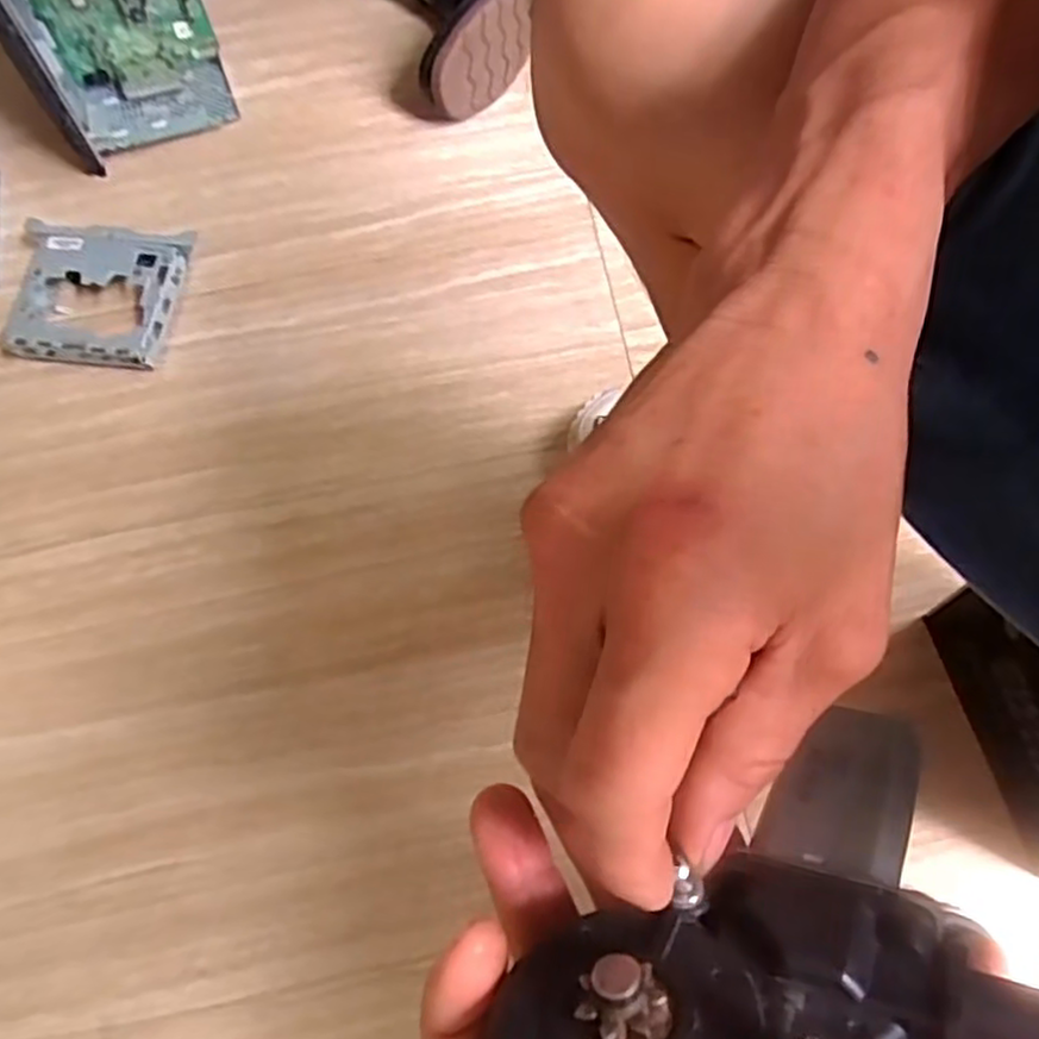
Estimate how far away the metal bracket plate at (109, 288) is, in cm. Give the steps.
Edges: (18, 289), (178, 305)
Physical span ≈ 14.9 cm
Apparent span = √((178 − 18)² + (305 − 289)²) = 161 px
Focal length ≈ 800 px
Depth = focal length × physical span / apparent span = 800 × 14.9 / 161 = 74.0 cm
